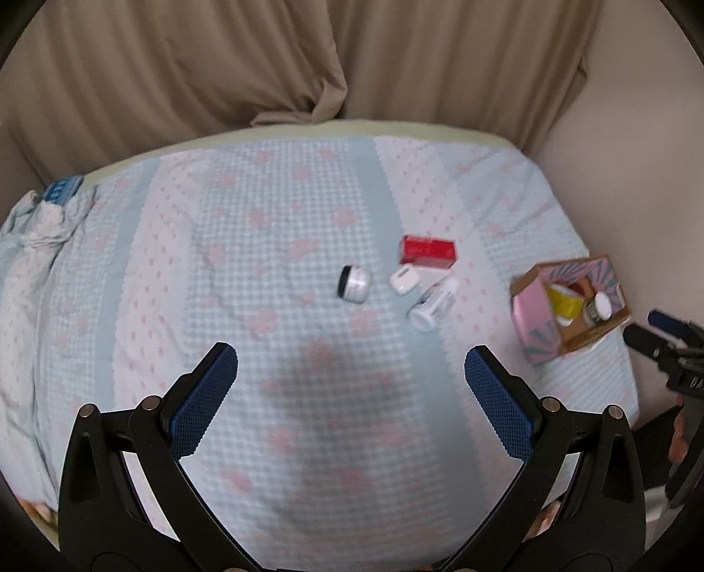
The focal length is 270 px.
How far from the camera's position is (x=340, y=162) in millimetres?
642

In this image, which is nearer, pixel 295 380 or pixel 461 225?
pixel 295 380

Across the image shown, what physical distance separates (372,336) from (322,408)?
146 mm

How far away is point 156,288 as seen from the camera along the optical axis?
1.476 ft

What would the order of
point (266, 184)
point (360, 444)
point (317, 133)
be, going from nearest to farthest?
point (360, 444) → point (266, 184) → point (317, 133)

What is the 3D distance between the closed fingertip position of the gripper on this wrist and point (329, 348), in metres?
0.31

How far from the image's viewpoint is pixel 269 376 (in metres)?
0.39

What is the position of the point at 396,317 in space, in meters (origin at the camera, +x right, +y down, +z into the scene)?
(0.078, 0.068, 0.469)

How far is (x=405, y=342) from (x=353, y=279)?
0.14m

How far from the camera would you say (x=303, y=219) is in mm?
554

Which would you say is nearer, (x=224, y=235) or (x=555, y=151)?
(x=224, y=235)

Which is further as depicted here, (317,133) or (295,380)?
(317,133)

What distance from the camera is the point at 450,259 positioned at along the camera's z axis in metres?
0.50

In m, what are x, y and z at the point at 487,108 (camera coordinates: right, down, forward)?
(0.499, -0.632, 0.749)

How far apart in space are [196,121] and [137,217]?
13.03 inches

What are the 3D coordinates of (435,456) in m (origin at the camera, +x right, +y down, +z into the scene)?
(0.131, 0.282, 0.341)

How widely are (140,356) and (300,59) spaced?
2.580 feet

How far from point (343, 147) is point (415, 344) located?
540 millimetres

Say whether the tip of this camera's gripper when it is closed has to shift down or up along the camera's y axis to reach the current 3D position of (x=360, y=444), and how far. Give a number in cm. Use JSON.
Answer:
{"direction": "down", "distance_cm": 21.6}

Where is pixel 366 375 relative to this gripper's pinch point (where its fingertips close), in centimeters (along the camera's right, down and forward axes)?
(2.2, 12.1, 28.0)

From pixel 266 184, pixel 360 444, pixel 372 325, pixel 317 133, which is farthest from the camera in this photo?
pixel 317 133

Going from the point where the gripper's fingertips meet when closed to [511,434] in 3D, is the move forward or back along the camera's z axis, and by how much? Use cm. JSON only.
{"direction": "back", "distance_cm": 6.5}

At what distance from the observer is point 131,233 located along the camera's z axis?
0.49m

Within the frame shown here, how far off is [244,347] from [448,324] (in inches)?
14.29

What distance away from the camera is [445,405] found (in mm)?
389

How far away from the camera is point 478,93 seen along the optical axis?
69.9cm

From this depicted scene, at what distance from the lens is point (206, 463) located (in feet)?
0.98
